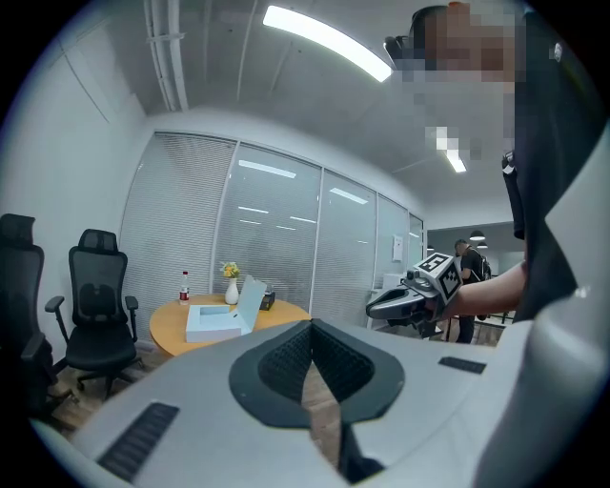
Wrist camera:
If you measured from the camera, would point [256, 282] or the white sheet at [396, 249] be closer?

point [256, 282]

Which one is more in the foreground, point [438, 213] or point [423, 284]?

point [423, 284]

Do you think point [217, 244] or point [423, 240] is closer to the camera?

point [217, 244]

Could you figure out which of point [200, 259] and point [241, 181] is farther away?

point [241, 181]

Estimate the real-world distance between point [438, 213] and the white sheet at [396, 249].

1.94 meters

How far would I have to move to get from point [423, 240] to point [256, 282] in a straight line?

3.89 meters

